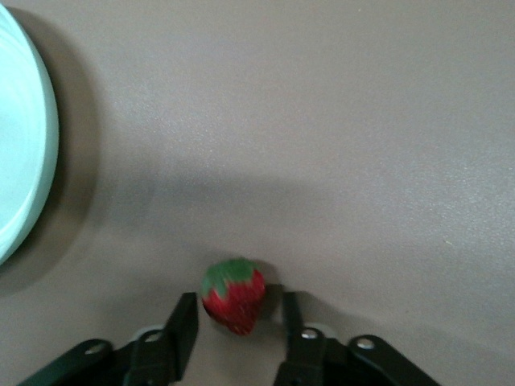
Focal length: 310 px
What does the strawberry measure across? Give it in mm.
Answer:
31
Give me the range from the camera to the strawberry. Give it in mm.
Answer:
143
